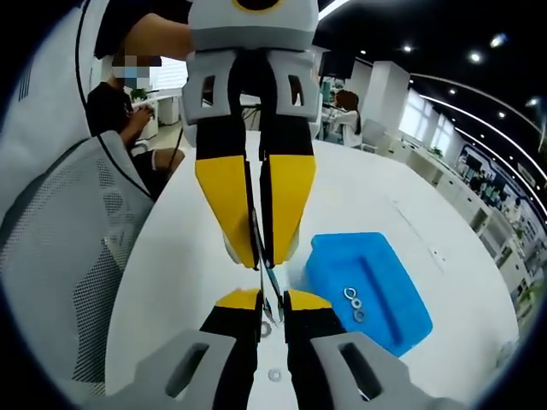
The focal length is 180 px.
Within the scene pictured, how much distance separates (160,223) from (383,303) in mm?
353

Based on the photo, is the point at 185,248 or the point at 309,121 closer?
the point at 309,121

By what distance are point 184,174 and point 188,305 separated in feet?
0.98

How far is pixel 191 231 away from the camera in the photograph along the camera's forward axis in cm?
24.7

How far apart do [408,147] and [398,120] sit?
5.382 ft

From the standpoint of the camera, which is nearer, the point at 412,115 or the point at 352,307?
the point at 352,307

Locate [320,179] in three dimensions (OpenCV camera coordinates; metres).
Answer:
(0.117, -0.077, 0.458)

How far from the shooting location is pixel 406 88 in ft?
8.95

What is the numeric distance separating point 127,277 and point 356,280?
310 mm

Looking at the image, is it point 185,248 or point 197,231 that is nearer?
point 185,248

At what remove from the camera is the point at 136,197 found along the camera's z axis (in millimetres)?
246

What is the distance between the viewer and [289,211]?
73mm

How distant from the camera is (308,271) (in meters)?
0.22

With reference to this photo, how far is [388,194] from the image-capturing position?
0.48m

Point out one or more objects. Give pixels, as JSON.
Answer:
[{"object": "thin tweezers", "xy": [273, 283]}]

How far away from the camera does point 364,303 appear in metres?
0.20

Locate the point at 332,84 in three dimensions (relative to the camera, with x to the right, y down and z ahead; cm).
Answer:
(60.0, -132.5, 151.1)

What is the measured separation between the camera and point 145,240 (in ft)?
0.69
